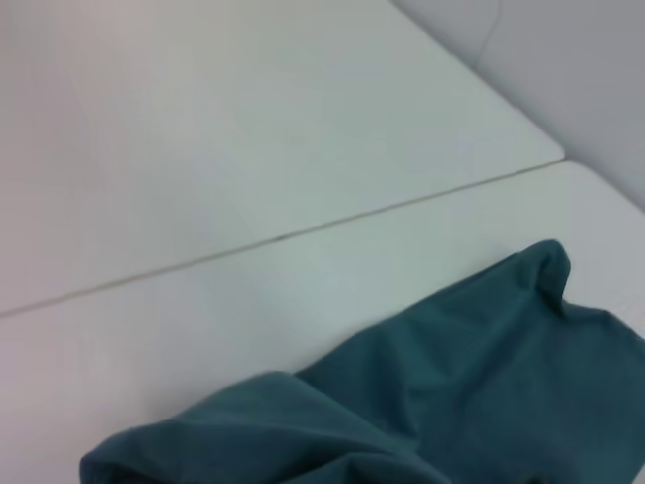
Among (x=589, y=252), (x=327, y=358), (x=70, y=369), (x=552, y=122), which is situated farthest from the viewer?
(x=552, y=122)

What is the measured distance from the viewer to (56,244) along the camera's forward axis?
0.447 metres

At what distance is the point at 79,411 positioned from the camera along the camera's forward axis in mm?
366

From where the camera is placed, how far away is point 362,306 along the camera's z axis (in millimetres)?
495

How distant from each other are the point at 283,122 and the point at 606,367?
0.384 m

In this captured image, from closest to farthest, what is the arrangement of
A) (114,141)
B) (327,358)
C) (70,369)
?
1. (70,369)
2. (327,358)
3. (114,141)

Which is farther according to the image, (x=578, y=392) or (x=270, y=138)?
(x=270, y=138)

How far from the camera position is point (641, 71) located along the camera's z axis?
719 millimetres

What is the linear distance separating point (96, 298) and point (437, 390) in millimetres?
253

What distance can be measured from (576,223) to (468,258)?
0.181 meters

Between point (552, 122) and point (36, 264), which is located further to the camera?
point (552, 122)

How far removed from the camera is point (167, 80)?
2.093 ft

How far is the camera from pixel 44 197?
476 mm

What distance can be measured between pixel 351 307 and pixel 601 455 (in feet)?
0.693

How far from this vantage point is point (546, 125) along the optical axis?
0.827 m

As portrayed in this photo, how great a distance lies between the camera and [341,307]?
1.598 feet

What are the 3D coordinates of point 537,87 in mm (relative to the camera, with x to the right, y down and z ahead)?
(295, -211, 826)

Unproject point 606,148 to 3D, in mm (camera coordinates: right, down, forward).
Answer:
(362, -121, 774)

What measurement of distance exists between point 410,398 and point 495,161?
38.0cm

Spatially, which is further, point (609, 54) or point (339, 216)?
point (609, 54)

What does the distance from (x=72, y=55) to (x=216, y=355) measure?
372 mm

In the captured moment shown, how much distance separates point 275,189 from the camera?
1.856 feet

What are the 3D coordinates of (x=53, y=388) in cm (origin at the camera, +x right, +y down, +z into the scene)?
(-15.7, 8.6, 37.1)
